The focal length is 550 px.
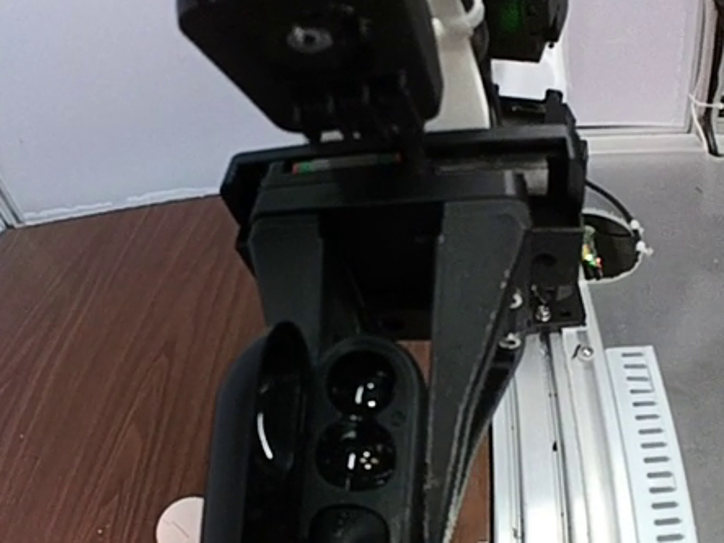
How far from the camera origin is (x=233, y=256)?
1.823 feet

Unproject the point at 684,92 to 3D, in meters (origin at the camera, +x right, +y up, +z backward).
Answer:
(0.384, 0.217, -0.558)

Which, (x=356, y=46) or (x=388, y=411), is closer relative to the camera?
(x=356, y=46)

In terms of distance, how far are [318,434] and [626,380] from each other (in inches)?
12.85

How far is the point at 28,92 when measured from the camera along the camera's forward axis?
2.108 feet

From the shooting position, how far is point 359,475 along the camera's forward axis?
10.2 centimetres

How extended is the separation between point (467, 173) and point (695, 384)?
32.2 cm

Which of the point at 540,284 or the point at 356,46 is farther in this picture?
the point at 540,284

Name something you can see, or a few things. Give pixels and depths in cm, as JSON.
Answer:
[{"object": "pale round disc", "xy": [181, 530], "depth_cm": 31.5}, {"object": "aluminium rail", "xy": [581, 512], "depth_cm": 29.8}, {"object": "black charging case", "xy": [361, 454], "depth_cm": 10.5}]

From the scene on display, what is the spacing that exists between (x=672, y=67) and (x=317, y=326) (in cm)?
61.8

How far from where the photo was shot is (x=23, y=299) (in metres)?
0.583

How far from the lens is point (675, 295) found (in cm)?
40.5

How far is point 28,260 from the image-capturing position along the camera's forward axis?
2.137 feet

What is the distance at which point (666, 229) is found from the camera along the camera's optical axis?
1.523 ft

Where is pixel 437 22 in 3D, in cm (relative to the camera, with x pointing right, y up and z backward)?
(1.6, 5.3, -10.8)

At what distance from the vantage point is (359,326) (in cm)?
15.3

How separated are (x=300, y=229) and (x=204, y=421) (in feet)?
1.046

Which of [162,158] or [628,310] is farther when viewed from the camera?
[162,158]
